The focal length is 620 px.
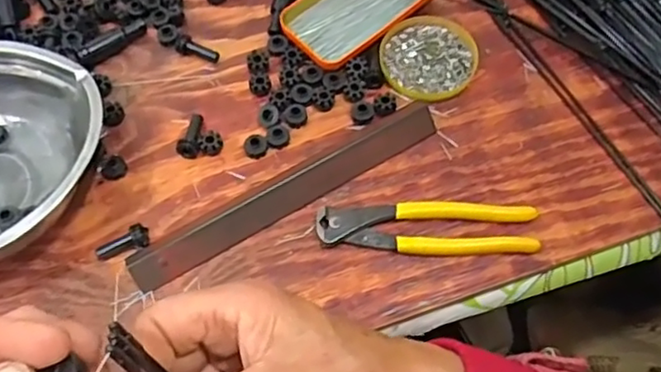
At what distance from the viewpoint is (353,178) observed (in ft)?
1.64

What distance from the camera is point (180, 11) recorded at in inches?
22.38

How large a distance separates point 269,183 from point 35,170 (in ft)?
0.63

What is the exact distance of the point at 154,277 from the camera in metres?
0.46

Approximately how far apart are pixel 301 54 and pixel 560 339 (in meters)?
0.84

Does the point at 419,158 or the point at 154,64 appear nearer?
the point at 419,158

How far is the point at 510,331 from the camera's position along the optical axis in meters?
1.19

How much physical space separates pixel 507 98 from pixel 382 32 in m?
0.12

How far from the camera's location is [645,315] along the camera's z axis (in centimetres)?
101.9

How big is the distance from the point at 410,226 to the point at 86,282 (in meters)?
0.25

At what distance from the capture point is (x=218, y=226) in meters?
0.47

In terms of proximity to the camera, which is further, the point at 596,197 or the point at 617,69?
the point at 617,69

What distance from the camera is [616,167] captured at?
1.656 ft

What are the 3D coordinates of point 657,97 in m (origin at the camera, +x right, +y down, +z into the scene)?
(0.278, -0.076, 0.529)

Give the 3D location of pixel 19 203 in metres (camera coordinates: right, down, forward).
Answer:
(-0.248, 0.014, 0.495)

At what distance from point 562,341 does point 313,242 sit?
822 mm

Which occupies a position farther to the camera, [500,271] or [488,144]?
[488,144]

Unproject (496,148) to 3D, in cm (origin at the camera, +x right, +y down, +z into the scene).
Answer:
(13.6, -3.1, 51.2)

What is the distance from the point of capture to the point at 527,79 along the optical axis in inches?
21.39

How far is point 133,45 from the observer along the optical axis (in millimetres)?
568

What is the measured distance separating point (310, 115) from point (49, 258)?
238mm
